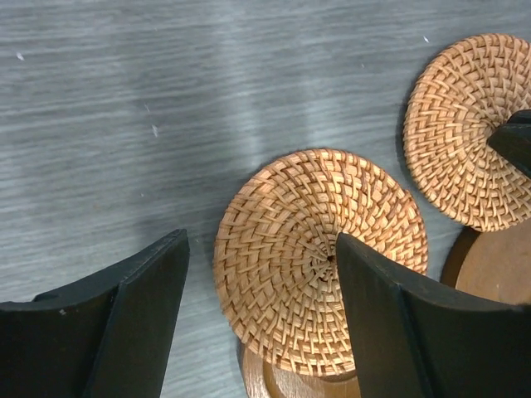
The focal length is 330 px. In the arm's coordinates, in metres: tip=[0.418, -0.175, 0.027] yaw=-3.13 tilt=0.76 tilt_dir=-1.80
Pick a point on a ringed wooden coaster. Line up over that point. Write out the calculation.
Ringed wooden coaster: pixel (487, 265)
Spot straight below the gripper: (260, 237)
Gap right in the image ≈ 0.133 m
Gap up in the image ≈ -0.023 m
Image right, in the arm's axes = (cos(yaw), sin(yaw)) = (cos(-3.13), sin(-3.13)) = (-1.000, -0.012)
Image up, in the arm's axes = (-sin(yaw), cos(yaw)) = (0.012, -1.000)
Move = gap right × image right + gap up × image up = 0.133 × (-1.000, -0.012) + (-0.023) × (0.012, -1.000) = (-0.133, 0.021) m
Target = tip + move = (0.418, -0.175) + (-0.133, 0.021) = (0.285, -0.154) m
Distance to move = √((-0.133)² + 0.021²) = 0.135 m
Lined up to begin with (within 0.02 m)? 0.135 ≥ 0.02, so no
